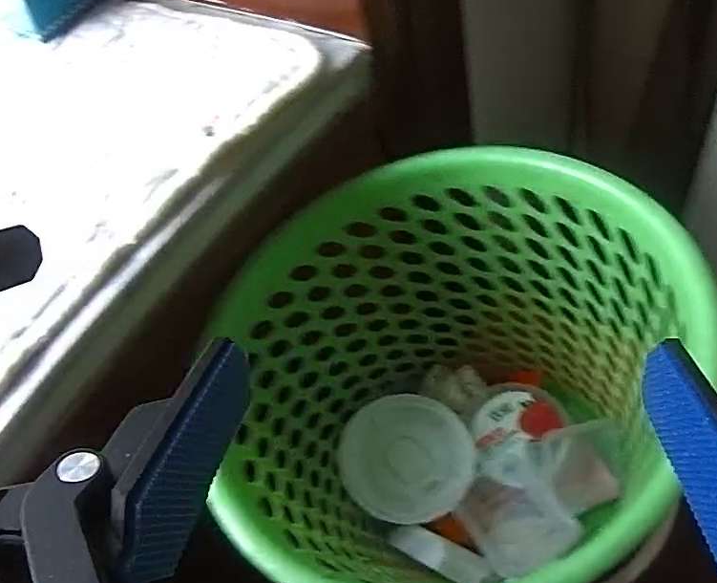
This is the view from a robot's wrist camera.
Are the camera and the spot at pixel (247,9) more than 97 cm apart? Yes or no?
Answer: No
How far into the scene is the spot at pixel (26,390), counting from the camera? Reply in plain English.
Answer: The distance from the camera to the spot at pixel (26,390) comes out to 26.1 cm.
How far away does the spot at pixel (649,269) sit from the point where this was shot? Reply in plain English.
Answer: Relative to the camera, the spot at pixel (649,269) sits at a depth of 28.9 cm.
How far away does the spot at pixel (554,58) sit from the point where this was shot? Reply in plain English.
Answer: The range from the camera to the spot at pixel (554,58) is 59.5 cm.
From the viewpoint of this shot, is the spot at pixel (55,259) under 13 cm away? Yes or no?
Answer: No
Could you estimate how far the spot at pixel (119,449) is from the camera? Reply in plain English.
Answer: The scene depth at the spot at pixel (119,449) is 8.8 cm.
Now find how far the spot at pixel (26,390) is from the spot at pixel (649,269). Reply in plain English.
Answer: The spot at pixel (649,269) and the spot at pixel (26,390) sit about 33.1 cm from each other.
